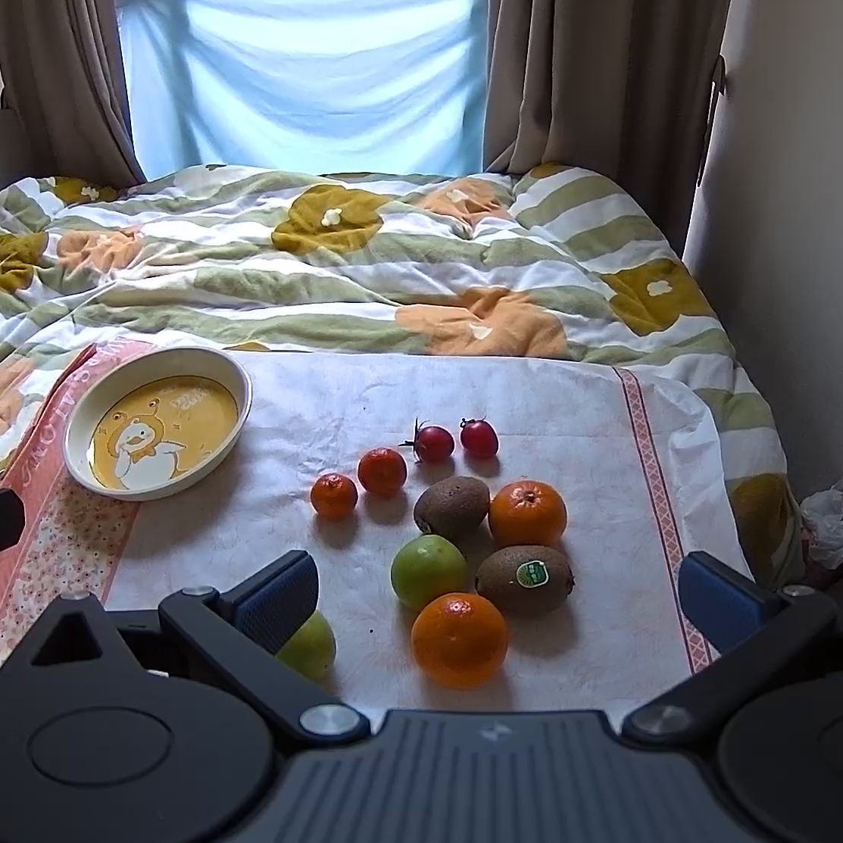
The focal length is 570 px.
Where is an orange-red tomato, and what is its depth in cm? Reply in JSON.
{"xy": [335, 495], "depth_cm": 42.4}
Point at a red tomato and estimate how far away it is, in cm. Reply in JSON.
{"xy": [382, 470], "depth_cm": 44.5}
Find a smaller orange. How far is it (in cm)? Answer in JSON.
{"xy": [528, 514], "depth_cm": 41.0}
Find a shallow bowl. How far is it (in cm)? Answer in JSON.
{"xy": [107, 480], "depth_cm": 42.6}
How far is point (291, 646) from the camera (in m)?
0.316
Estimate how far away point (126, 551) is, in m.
0.388
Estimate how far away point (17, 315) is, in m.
0.869
